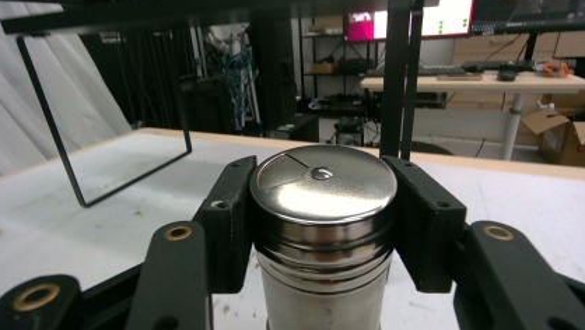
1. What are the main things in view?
Metal container, black gripper, white table, black frames, screens, keyboard, cardboard box
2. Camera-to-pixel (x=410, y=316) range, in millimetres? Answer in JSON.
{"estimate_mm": 211}
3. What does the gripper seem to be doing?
Gripping the top of a metal container
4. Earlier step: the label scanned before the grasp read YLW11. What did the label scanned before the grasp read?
YLW11
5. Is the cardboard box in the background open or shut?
Open
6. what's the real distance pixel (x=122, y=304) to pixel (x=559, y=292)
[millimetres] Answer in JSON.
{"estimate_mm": 81}
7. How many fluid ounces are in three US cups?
Three US cups hold 24 US fluid ounces.
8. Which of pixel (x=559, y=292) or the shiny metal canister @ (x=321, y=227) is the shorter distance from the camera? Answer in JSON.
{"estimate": "pixel (x=559, y=292)"}
